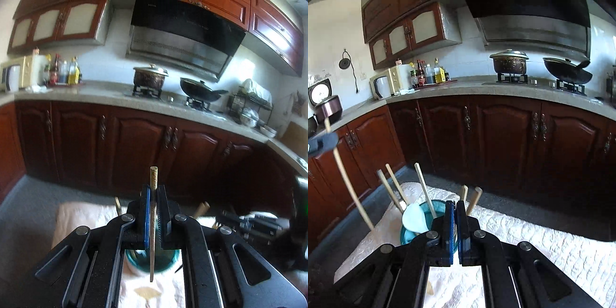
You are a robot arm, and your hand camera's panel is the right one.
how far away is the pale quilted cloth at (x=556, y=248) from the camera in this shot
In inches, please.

approximately 8.8 inches

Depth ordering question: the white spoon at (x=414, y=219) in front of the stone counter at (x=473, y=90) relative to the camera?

yes

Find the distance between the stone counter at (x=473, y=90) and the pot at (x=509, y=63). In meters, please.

approximately 0.296 meters

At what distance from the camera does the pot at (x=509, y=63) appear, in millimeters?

approximately 715 millimeters

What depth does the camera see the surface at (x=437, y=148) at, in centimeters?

approximately 113.0 centimeters

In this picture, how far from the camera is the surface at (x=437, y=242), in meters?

approximately 0.070 meters

